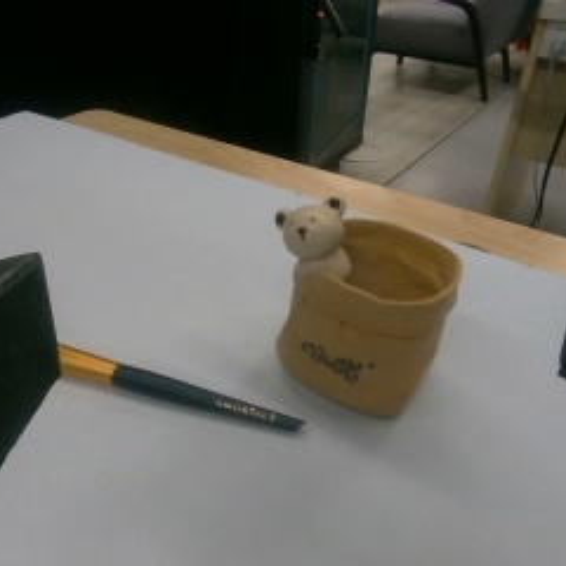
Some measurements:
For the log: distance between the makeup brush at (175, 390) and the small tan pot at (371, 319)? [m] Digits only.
0.11
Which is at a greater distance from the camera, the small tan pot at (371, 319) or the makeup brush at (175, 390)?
makeup brush
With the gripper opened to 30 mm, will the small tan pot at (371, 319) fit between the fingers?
nope
